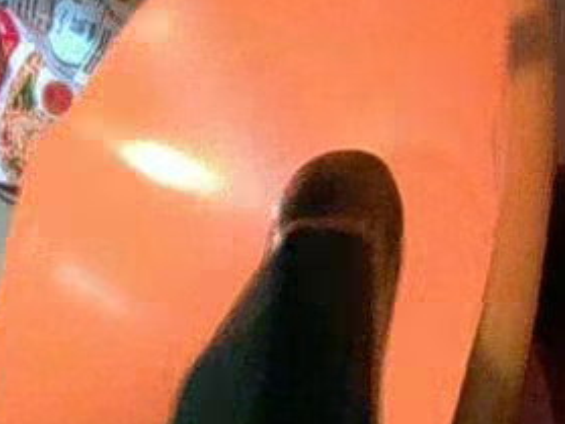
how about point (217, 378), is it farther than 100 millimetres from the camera No
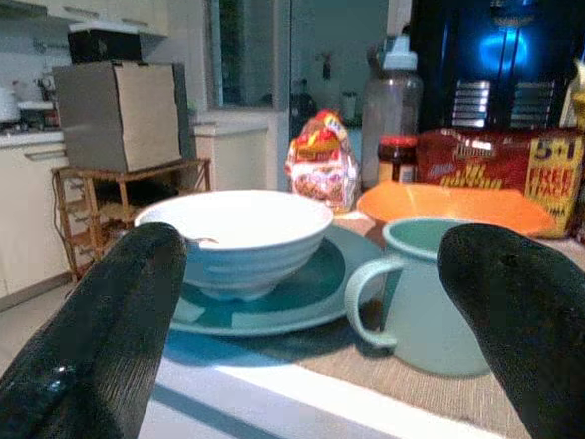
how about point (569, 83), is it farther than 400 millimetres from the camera Yes
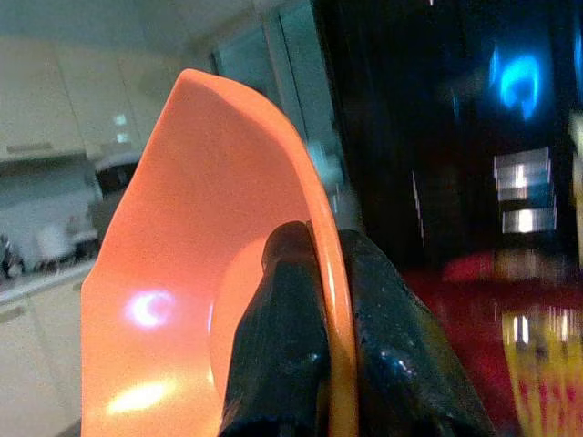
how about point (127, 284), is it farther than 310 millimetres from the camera No
